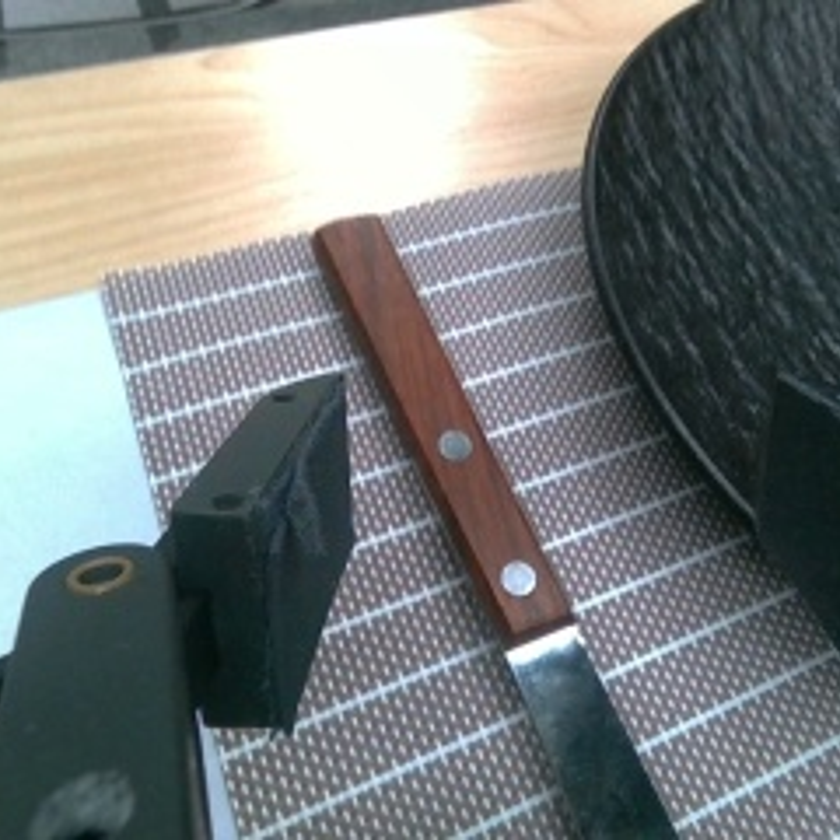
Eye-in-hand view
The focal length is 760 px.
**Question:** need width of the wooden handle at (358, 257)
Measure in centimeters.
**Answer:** 1.3

